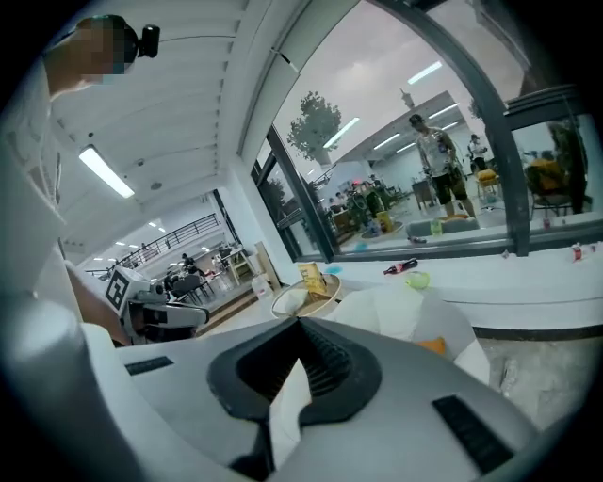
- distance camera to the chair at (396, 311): 0.6m.
